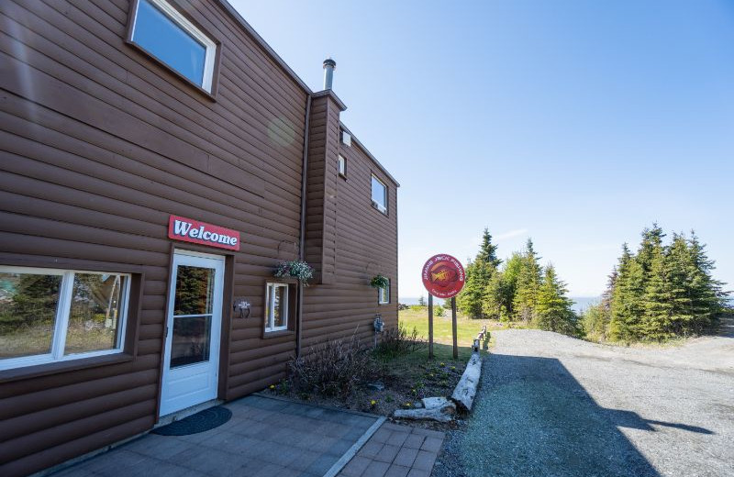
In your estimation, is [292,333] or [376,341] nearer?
[292,333]

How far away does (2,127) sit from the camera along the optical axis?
2.80 meters

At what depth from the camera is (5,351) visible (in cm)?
284

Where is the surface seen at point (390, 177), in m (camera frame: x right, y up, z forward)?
(0.96, 2.50, 12.95)

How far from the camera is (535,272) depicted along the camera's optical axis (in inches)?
1178

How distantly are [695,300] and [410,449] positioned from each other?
28448 mm

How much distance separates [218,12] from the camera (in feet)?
17.1

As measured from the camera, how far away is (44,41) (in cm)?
312

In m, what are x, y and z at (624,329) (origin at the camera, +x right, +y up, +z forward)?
(21.13, -7.50, 25.97)

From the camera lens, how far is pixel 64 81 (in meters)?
3.25

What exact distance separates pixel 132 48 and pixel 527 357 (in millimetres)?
12285

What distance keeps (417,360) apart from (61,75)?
879 centimetres

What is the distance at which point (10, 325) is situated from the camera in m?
2.89

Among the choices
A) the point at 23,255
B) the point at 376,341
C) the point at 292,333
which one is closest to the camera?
the point at 23,255

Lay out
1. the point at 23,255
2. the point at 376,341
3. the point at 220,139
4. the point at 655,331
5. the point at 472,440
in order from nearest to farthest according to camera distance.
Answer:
1. the point at 23,255
2. the point at 472,440
3. the point at 220,139
4. the point at 376,341
5. the point at 655,331

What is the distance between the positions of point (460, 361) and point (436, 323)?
14.1 m

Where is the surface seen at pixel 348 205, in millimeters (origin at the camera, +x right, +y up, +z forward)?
(-563, 974, 9461)

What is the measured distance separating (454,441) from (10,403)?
4.47 m

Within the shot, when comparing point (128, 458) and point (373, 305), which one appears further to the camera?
point (373, 305)

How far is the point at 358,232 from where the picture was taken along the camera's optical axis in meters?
10.0

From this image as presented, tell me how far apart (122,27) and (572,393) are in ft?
31.1

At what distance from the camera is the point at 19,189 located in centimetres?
288

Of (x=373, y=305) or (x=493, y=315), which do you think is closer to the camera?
(x=373, y=305)
